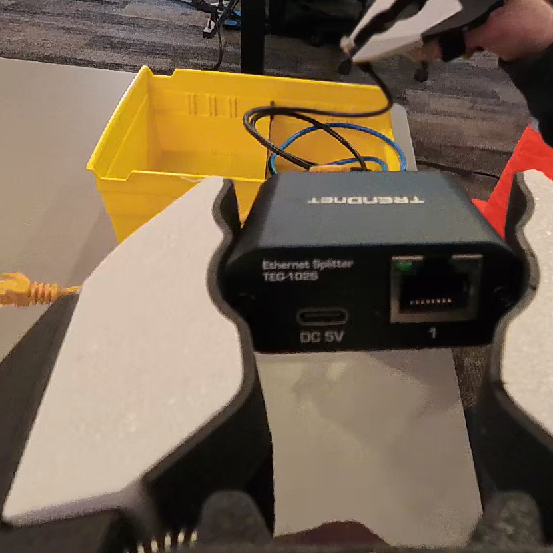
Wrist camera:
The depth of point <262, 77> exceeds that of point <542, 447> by 55 centimeters.
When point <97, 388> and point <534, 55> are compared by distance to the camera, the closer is point <97, 388>.
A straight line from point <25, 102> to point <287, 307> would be 77 centimeters long.
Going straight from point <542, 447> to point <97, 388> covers 6 centimeters.
